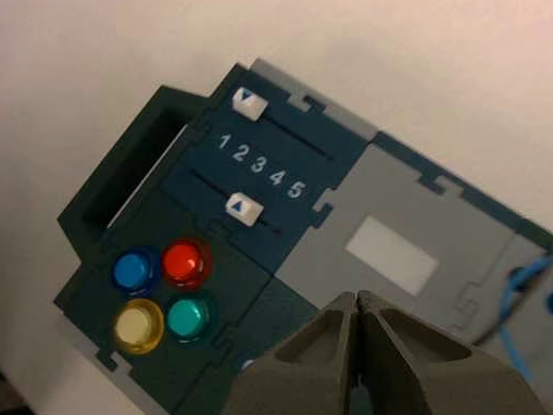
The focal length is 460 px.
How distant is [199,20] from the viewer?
454 mm

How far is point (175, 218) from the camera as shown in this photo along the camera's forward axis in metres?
0.30

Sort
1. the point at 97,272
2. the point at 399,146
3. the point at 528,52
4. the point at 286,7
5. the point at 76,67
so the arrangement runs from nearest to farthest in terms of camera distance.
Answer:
1. the point at 399,146
2. the point at 97,272
3. the point at 528,52
4. the point at 286,7
5. the point at 76,67

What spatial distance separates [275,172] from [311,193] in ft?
0.09

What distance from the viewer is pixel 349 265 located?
26.6 centimetres

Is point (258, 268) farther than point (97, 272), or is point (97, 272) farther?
point (97, 272)

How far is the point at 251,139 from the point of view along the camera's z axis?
0.30 metres

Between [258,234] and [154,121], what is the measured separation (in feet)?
0.37

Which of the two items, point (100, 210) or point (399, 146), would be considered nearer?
point (399, 146)

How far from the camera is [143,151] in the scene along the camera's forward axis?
33.9cm

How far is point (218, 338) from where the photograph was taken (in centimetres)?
27.6

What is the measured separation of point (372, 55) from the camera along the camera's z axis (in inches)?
15.39

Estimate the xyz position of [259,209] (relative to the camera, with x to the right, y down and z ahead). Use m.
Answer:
(-0.009, 0.001, 0.284)

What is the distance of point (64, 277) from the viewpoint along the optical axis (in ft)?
1.36

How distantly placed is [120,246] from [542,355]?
0.26 m

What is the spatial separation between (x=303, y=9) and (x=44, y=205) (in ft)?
0.96

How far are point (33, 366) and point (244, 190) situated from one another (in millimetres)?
248

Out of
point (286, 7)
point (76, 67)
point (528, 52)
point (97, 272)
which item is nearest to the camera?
point (97, 272)

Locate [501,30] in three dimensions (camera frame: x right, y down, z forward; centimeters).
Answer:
(18.4, -14.4, 36.3)

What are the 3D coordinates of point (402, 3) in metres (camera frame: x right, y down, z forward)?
(0.110, -0.176, 0.396)

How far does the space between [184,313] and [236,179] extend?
88 millimetres

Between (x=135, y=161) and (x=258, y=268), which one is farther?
(x=135, y=161)

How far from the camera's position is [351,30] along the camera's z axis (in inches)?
15.87
